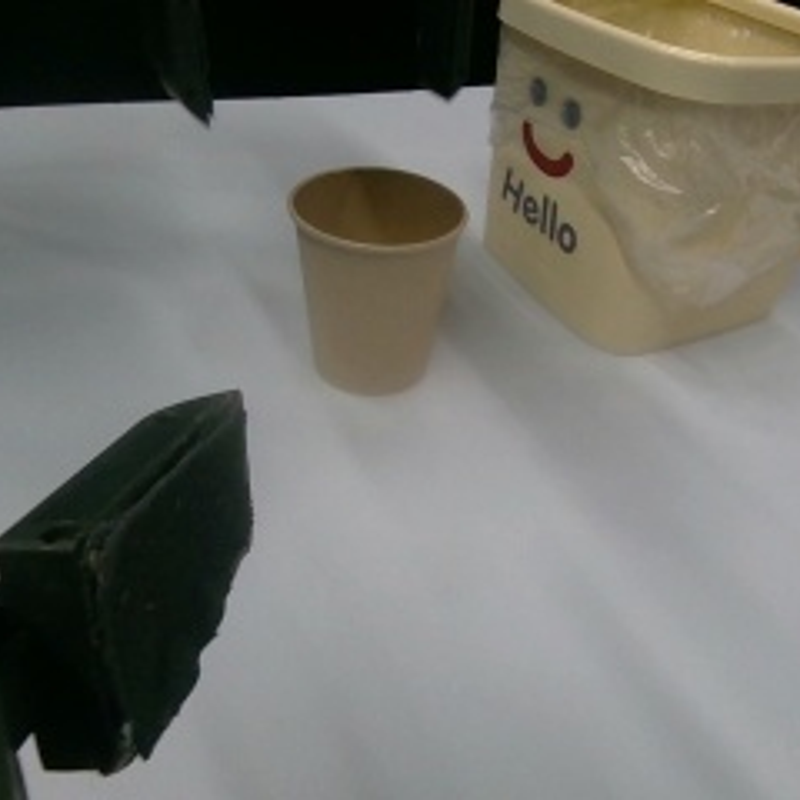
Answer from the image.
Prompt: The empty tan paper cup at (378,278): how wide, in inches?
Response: 2.4 in.

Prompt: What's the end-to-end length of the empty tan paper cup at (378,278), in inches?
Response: 4.0 in.

